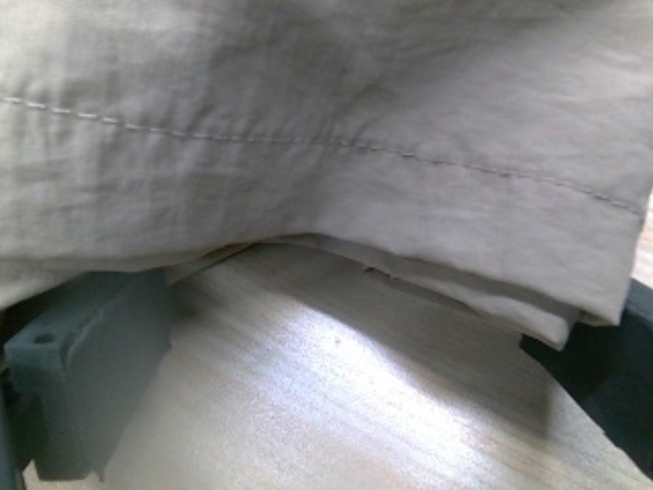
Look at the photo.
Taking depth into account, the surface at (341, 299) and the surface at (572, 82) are 65 millimetres apart.
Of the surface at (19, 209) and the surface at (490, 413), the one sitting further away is the surface at (490, 413).
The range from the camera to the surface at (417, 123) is 78 millimetres.
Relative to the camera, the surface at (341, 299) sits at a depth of 109 millimetres.
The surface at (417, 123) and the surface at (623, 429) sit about 59 millimetres from each other.
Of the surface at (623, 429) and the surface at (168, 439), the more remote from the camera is the surface at (168, 439).
